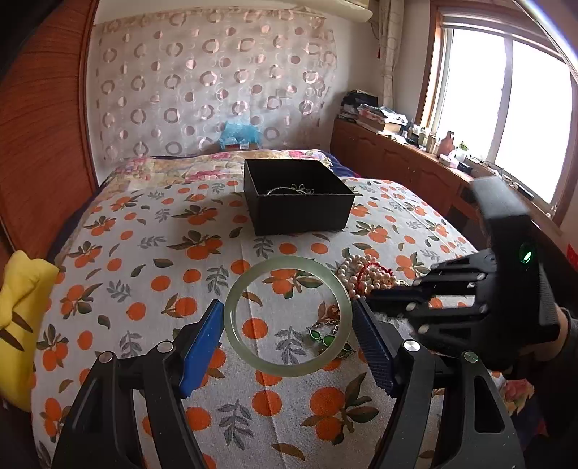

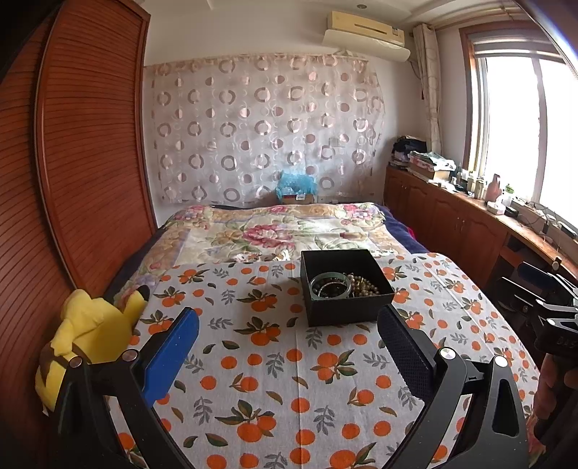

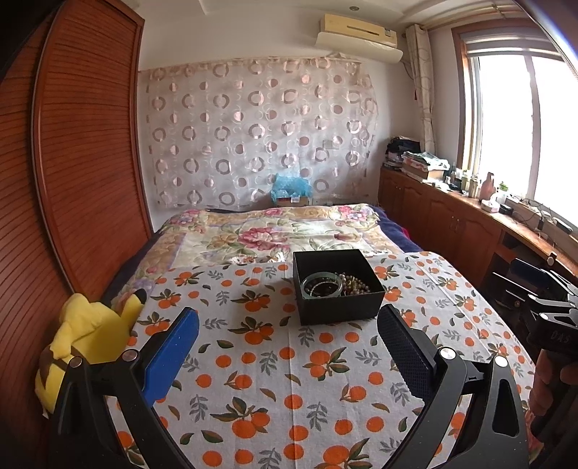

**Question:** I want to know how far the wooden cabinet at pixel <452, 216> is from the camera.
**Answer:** The range from the camera to the wooden cabinet at pixel <452, 216> is 127.0 centimeters.

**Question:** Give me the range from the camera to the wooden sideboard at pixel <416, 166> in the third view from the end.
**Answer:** The distance from the camera to the wooden sideboard at pixel <416, 166> in the third view from the end comes out to 130.2 centimeters.

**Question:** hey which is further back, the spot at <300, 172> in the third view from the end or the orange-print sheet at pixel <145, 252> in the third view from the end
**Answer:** Comparing how far the spot at <300, 172> in the third view from the end and the orange-print sheet at pixel <145, 252> in the third view from the end are from the camera, the farther is the spot at <300, 172> in the third view from the end.

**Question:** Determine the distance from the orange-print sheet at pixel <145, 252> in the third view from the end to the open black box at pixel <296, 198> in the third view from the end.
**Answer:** The distance of the orange-print sheet at pixel <145, 252> in the third view from the end from the open black box at pixel <296, 198> in the third view from the end is about 19.3 centimeters.

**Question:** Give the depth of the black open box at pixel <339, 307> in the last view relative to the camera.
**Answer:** Measured from the camera, the black open box at pixel <339, 307> in the last view is 30.8 centimeters away.

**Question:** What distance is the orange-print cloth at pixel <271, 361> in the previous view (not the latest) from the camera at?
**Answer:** The orange-print cloth at pixel <271, 361> in the previous view (not the latest) lies at roughly 26.4 centimeters from the camera.

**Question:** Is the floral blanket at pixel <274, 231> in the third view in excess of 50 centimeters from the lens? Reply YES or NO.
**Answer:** YES

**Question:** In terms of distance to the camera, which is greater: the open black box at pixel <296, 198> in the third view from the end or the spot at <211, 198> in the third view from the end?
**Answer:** Ranking the open black box at pixel <296, 198> in the third view from the end and the spot at <211, 198> in the third view from the end by depth, the farther comes out as the spot at <211, 198> in the third view from the end.

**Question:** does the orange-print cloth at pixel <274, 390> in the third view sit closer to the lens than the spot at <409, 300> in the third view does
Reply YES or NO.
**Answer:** YES

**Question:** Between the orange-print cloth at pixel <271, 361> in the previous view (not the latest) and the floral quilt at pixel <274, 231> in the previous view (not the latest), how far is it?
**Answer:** The distance of the floral quilt at pixel <274, 231> in the previous view (not the latest) from the orange-print cloth at pixel <271, 361> in the previous view (not the latest) is about 99.7 centimeters.

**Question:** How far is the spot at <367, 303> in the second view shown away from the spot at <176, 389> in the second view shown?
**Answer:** Taking depth into account, the spot at <367, 303> in the second view shown and the spot at <176, 389> in the second view shown are 28.6 centimeters apart.

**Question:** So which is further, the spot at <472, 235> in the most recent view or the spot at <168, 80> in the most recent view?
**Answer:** Of the spot at <472, 235> in the most recent view and the spot at <168, 80> in the most recent view, the more distant from the viewpoint is the spot at <168, 80> in the most recent view.

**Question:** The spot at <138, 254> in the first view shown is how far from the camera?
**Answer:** The distance from the camera to the spot at <138, 254> in the first view shown comes out to 22.2 centimeters.

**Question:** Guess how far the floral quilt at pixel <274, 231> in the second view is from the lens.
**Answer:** The picture puts the floral quilt at pixel <274, 231> in the second view at a depth of 123.2 centimeters.

